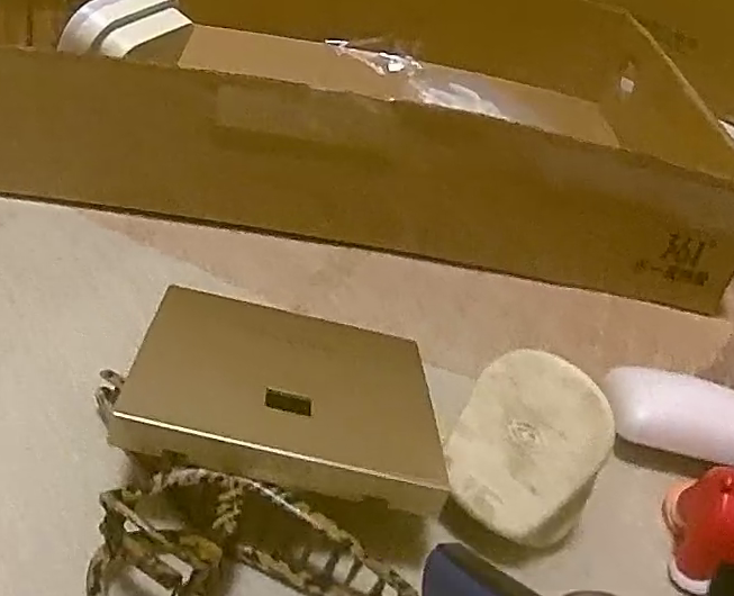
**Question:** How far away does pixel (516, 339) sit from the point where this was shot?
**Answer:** around 30.8 centimeters

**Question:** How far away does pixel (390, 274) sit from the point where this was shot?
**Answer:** around 32.1 centimeters

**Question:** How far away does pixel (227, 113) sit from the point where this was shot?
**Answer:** around 28.9 centimeters

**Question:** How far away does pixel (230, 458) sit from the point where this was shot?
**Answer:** around 19.7 centimeters

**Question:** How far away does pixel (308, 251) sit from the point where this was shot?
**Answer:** around 32.1 centimeters

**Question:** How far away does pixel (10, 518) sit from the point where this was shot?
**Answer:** around 19.9 centimeters

